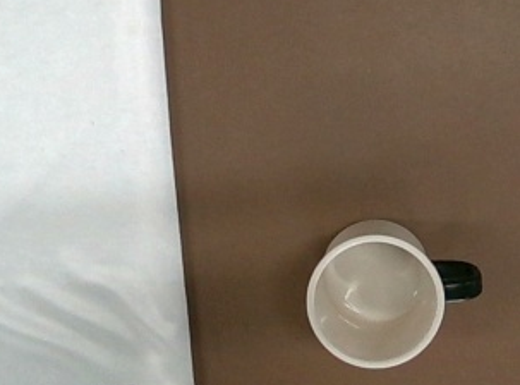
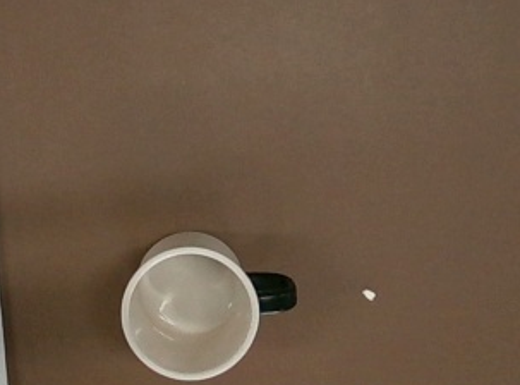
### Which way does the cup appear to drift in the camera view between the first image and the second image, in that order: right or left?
left

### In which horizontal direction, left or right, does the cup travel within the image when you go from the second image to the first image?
right

